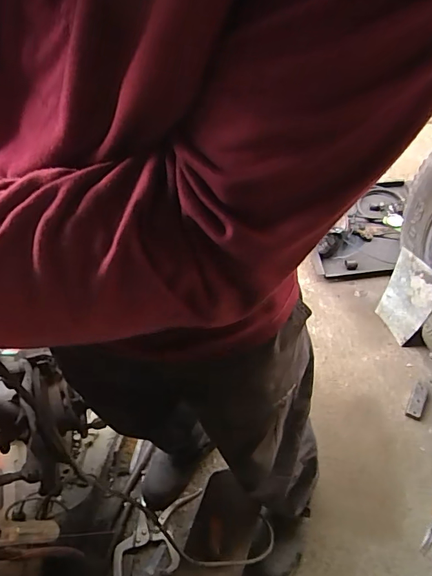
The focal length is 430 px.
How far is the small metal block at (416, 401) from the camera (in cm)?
124.2
